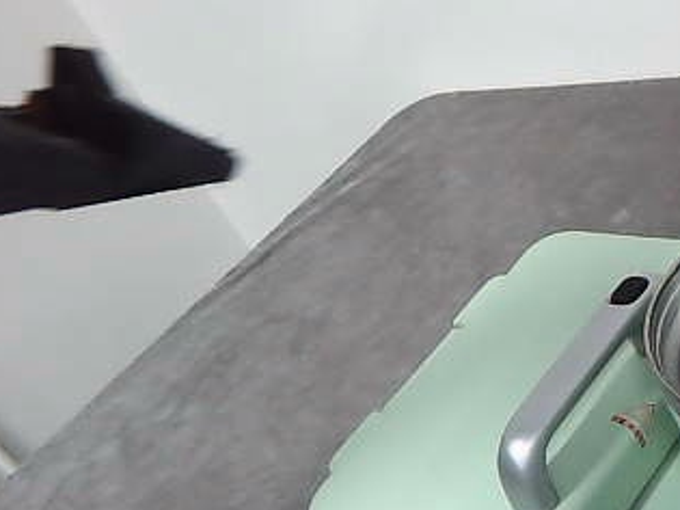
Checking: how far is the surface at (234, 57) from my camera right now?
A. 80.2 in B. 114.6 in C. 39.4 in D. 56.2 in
D.

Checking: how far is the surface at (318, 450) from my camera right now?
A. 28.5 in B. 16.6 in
A.

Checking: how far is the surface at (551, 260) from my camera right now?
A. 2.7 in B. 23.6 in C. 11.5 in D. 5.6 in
B.

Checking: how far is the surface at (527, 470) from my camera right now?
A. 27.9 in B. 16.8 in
B.

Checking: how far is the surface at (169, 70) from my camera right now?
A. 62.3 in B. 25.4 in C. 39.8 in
A.

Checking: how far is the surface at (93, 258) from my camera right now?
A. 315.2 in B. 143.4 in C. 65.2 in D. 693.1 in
C.

